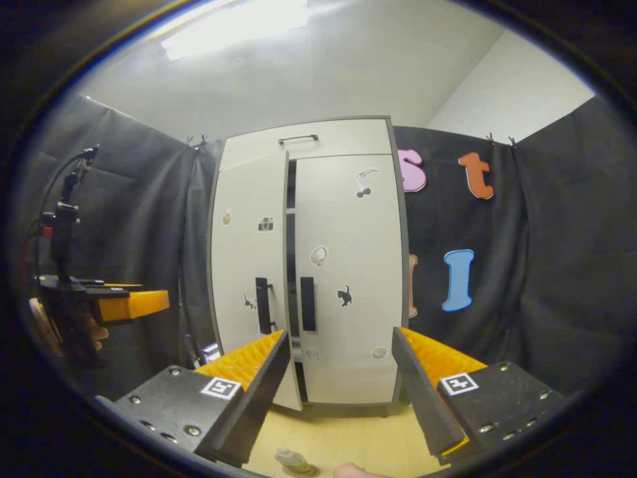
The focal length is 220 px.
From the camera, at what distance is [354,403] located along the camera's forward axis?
16.75 inches

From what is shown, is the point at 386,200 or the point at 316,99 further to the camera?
the point at 316,99

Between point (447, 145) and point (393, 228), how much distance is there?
2.517 ft

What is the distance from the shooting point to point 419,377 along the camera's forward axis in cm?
7.2

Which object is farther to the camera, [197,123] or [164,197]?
[197,123]

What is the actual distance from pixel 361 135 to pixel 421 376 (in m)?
0.613

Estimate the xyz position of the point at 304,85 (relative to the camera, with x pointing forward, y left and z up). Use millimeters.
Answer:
(1583, 187, 1707)

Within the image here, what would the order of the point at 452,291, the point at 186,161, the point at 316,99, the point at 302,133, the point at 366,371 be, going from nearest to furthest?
the point at 366,371 < the point at 302,133 < the point at 452,291 < the point at 186,161 < the point at 316,99

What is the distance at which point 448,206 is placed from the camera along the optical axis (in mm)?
787

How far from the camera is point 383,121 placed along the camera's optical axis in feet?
1.737

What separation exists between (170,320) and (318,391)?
804mm

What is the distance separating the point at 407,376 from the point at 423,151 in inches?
40.13

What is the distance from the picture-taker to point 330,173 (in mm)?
514

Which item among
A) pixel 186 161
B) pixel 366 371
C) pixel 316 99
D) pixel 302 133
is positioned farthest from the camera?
pixel 316 99

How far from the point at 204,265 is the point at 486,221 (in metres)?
1.362

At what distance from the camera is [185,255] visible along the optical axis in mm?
920

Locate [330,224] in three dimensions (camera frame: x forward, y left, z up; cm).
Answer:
(49.4, -2.8, 3.9)

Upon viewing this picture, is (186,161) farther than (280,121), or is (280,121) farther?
(280,121)

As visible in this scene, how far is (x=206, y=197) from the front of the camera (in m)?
0.951

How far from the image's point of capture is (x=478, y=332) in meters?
0.720

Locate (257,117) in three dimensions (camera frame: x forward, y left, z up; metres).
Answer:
(2.013, 0.733, 1.584)

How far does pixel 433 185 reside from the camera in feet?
2.633

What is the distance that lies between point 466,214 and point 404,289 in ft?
1.999
